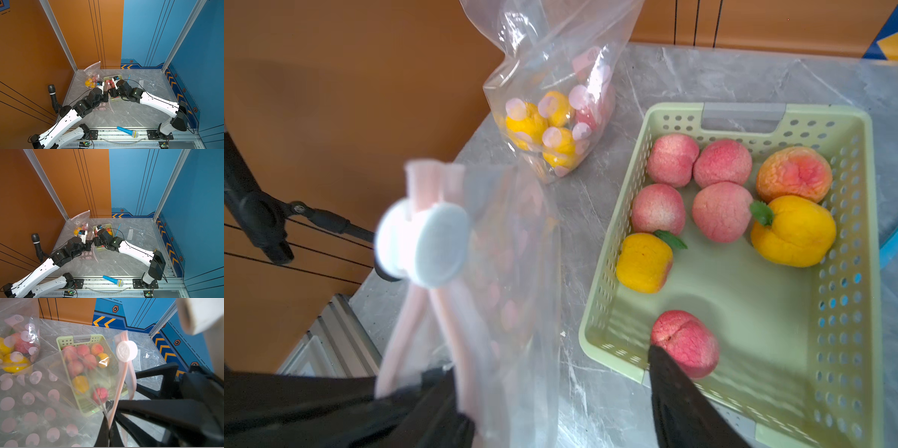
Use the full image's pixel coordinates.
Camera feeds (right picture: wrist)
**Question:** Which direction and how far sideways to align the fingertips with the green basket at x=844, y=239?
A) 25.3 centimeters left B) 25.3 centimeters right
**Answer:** B

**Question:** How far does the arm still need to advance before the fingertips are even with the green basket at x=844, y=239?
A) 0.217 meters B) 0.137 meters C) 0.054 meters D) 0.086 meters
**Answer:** B

